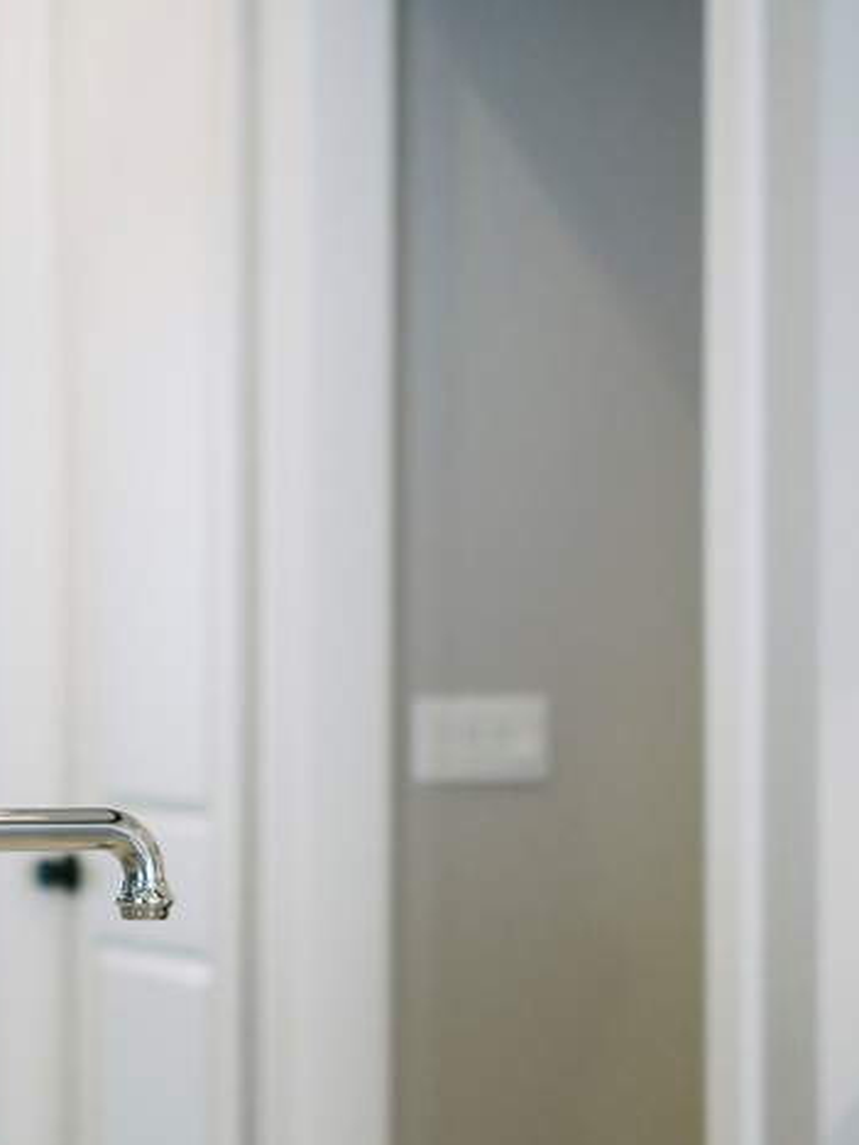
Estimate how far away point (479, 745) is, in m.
3.711
